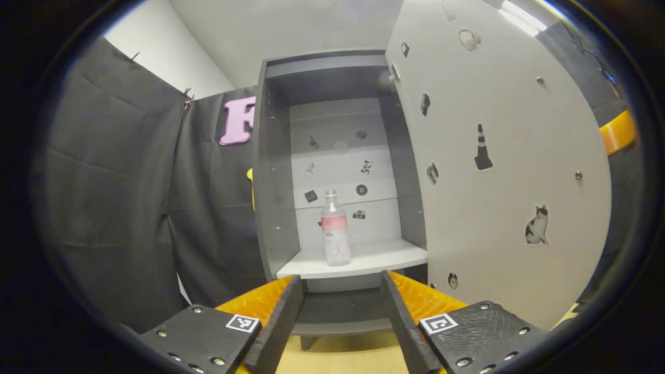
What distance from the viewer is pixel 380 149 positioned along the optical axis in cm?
73.2

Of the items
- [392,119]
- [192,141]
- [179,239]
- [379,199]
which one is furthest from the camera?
[192,141]

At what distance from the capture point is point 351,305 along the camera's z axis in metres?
0.538

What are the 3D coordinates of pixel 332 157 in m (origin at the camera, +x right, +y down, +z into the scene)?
(0.001, -0.127, 0.745)

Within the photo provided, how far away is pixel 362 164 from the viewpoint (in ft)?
2.399

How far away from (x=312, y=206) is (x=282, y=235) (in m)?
0.221

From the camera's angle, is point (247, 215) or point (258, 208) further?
point (247, 215)

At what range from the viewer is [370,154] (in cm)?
73.3

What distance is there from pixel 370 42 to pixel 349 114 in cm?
212.9

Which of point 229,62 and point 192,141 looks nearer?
point 192,141

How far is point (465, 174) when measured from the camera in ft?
0.794

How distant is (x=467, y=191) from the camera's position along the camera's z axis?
24.2 cm

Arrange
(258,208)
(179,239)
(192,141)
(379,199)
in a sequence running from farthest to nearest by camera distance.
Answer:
(192,141) > (179,239) > (379,199) > (258,208)

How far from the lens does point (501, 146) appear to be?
15.7 cm

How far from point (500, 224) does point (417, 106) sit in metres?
0.308

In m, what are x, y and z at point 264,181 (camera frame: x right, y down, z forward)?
(-0.160, -0.014, 0.452)

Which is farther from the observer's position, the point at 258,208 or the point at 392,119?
the point at 392,119

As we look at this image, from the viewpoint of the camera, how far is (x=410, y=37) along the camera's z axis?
0.916ft

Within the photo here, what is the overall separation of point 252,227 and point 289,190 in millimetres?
384

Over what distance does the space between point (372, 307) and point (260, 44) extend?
2.948m

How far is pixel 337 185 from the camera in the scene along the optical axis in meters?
0.729

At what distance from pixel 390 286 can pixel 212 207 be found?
40.45 inches
